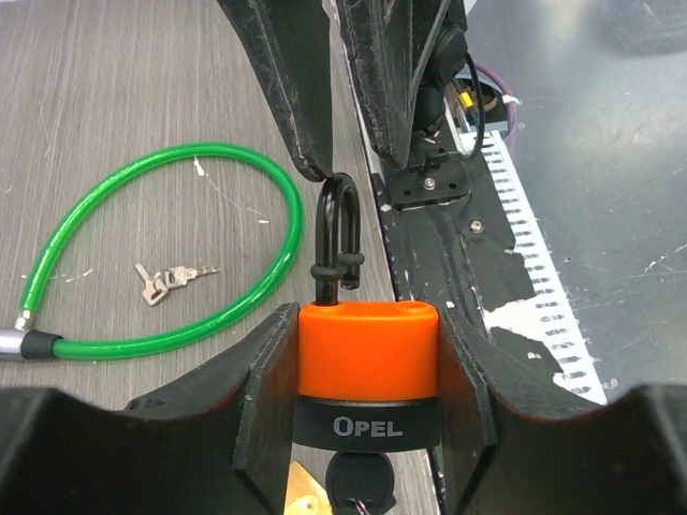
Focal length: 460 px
depth of the spot at (355, 53)
Roughly is fine.
Answer:
That's 4 inches.
So how far away from us is the spot at (256, 332) in this picture? Roughly is fine.
Answer:
The spot at (256, 332) sits about 5 inches away.
how far between the spot at (62, 460) and the spot at (256, 332)
Roughly is fine.
Answer:
It comes to 3 inches.
